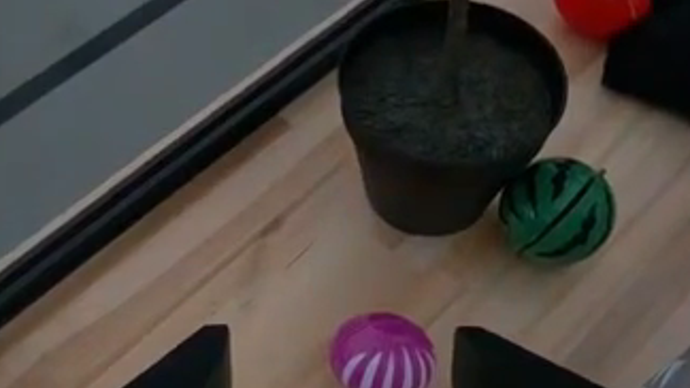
Suppose a sheet of paper hides the photo's left half. Would most of the green striped ball at [559, 209] be hidden?
=> no
If you nudge a selection box from the purple striped ball at [384, 361] to the green striped ball at [559, 209] on this image using arrow keys, do you press right or left?
=> right
If pixel rows were numbered from the bottom of the photo upward, which of the green striped ball at [559, 209] or the purple striped ball at [384, 361] would sit on a lower-numbered row?
=> the purple striped ball
